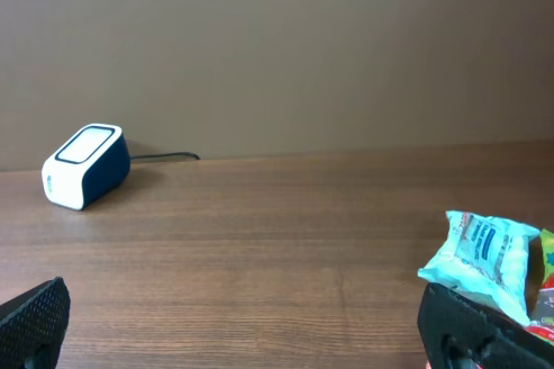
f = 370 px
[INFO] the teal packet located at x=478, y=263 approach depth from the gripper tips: 18.4 cm
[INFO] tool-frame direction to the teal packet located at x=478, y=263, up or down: down
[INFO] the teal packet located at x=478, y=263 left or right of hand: right
